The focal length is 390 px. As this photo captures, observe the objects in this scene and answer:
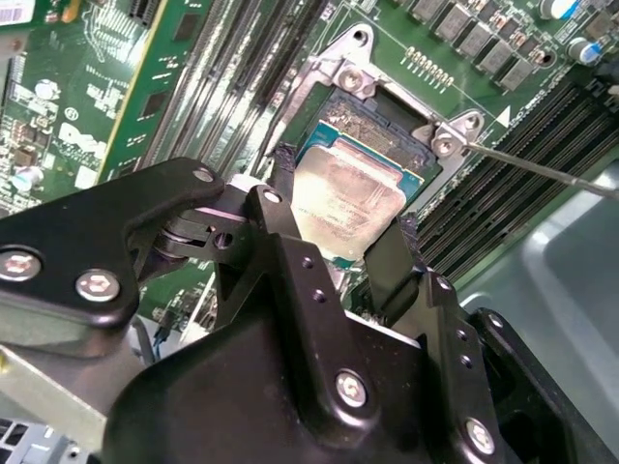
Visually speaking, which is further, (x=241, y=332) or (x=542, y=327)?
(x=542, y=327)

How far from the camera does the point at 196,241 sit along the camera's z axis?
10.4cm

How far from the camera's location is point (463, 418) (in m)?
0.069

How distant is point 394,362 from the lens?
0.273ft

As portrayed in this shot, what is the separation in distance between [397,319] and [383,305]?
11mm

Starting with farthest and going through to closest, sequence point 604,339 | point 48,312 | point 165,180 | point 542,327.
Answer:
point 542,327
point 604,339
point 165,180
point 48,312

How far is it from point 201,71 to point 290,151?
0.147 feet

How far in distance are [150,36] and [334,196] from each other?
7.7cm

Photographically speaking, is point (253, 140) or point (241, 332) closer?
point (241, 332)

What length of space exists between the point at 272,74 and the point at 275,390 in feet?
0.383

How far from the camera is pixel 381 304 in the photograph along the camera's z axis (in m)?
0.134

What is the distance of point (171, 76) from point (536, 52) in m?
0.131

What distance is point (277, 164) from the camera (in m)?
0.133

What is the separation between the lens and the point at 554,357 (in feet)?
0.480

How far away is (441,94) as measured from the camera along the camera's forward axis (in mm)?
146

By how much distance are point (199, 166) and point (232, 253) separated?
0.026 m

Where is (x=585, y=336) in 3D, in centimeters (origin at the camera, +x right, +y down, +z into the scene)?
(10.3, 4.0, 14.1)

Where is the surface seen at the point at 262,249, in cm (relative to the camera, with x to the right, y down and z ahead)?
(-1.1, 0.5, 9.3)

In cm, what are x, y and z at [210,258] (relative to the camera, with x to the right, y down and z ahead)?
(-2.7, 0.8, 10.5)

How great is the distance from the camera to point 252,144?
0.523 ft

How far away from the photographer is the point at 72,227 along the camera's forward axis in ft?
0.225

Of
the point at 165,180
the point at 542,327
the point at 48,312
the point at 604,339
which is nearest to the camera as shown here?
the point at 48,312

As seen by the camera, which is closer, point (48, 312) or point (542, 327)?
point (48, 312)
